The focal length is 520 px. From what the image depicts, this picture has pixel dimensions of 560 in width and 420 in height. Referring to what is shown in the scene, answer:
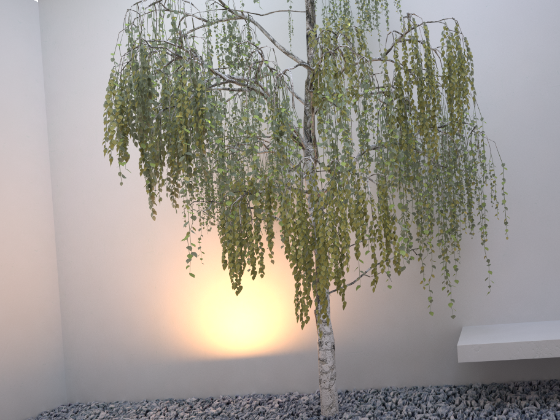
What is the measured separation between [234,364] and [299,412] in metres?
0.89

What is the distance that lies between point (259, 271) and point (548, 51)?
2.49 m

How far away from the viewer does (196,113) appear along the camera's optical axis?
254 cm

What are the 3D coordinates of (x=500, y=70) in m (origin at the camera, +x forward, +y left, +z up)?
(3.44, -1.49, 0.99)

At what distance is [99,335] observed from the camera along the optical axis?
14.8 ft

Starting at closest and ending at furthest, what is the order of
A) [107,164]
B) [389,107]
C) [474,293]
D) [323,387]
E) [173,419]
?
[389,107] < [323,387] < [474,293] < [173,419] < [107,164]

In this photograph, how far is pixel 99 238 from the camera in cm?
457

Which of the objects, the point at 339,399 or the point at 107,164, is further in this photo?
the point at 107,164

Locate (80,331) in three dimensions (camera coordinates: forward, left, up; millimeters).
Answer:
(4587, 1530, -983)

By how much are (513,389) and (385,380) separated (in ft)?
3.01

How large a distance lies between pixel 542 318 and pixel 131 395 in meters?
3.21

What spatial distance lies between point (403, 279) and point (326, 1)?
212 cm

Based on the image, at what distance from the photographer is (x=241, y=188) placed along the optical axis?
2.61 metres

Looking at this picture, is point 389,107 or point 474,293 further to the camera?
point 474,293

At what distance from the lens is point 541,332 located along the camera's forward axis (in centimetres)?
282

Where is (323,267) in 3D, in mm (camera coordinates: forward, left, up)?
(2115, -173, -232)

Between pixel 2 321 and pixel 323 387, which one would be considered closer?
pixel 323 387

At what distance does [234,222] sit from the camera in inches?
99.7

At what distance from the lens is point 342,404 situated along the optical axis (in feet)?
11.0

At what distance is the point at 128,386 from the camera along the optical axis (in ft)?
14.4

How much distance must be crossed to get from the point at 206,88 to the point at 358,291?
71.3 inches

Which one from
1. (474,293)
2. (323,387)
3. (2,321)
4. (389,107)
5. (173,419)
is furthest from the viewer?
(2,321)

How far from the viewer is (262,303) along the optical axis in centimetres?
401
